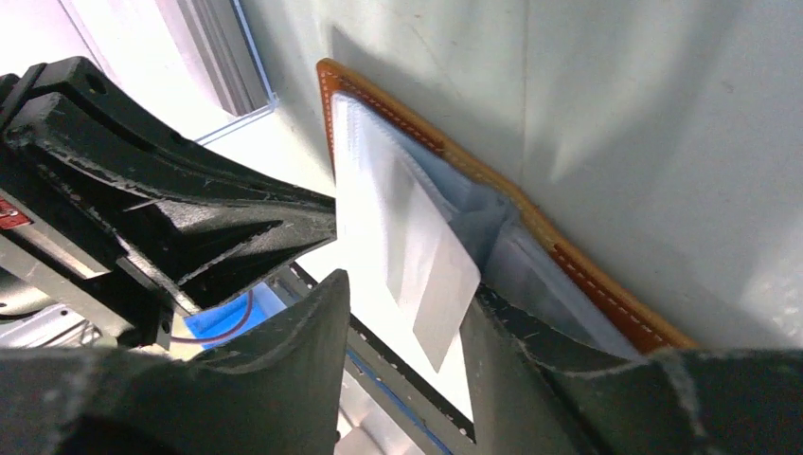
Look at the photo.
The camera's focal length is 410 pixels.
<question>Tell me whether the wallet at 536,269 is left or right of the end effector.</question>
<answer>Right.</answer>
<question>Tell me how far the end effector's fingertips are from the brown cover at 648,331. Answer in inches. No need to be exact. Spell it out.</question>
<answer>Three inches.</answer>
